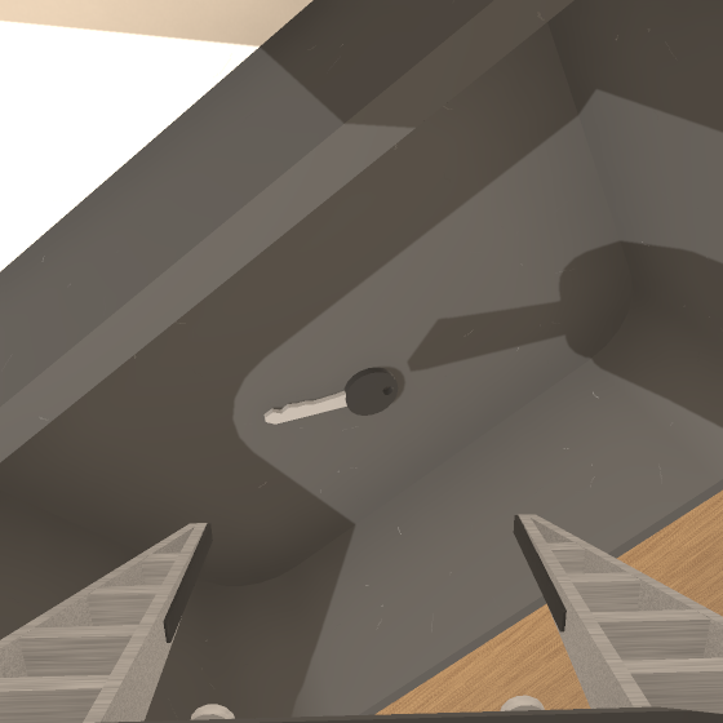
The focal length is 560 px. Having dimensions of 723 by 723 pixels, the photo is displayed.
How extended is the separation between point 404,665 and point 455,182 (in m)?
0.164

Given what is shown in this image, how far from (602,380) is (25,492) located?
210mm

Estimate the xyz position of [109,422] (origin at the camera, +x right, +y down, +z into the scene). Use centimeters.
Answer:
(-7.9, 1.9, 17.5)

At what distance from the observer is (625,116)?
143 mm

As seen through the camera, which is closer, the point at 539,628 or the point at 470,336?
the point at 470,336

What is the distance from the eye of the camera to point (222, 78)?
0.435ft

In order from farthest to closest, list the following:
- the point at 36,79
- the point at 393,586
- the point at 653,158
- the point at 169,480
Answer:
1. the point at 393,586
2. the point at 169,480
3. the point at 653,158
4. the point at 36,79

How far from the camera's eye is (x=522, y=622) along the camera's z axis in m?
2.207

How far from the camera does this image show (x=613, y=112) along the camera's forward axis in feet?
0.480

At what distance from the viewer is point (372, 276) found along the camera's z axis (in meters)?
0.174

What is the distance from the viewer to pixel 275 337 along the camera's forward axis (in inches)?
6.93

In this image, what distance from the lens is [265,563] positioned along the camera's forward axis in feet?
0.793

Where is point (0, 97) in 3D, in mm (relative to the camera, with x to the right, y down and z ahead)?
(-78, -57, 122)

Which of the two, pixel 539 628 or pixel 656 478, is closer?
pixel 656 478

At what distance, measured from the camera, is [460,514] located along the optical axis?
0.221 meters

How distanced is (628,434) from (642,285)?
0.179 feet

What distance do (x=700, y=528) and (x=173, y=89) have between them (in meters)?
2.601
